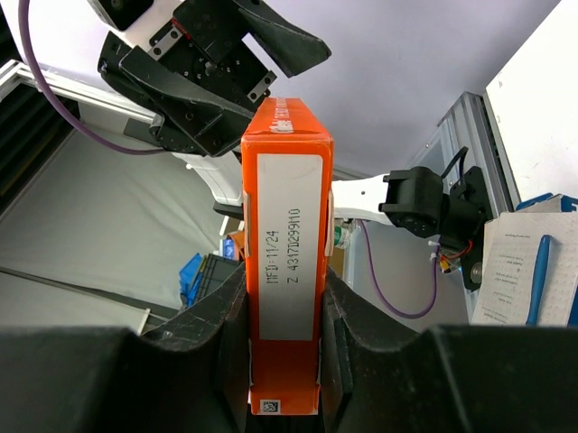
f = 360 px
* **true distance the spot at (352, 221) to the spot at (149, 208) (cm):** 221
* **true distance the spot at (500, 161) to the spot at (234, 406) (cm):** 59
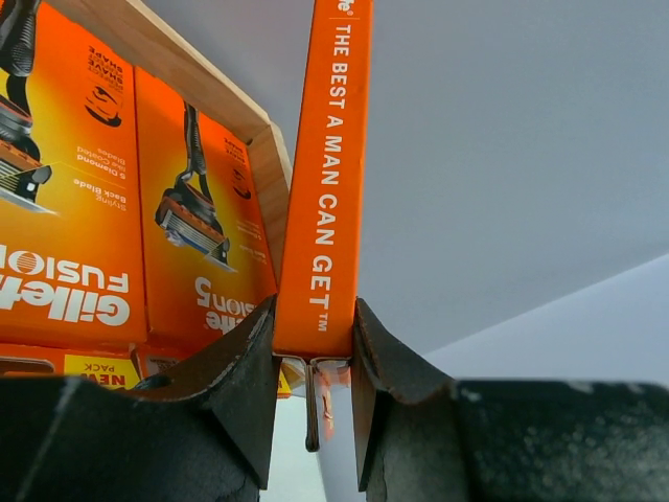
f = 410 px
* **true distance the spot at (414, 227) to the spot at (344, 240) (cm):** 40
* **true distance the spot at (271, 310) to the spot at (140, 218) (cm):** 10
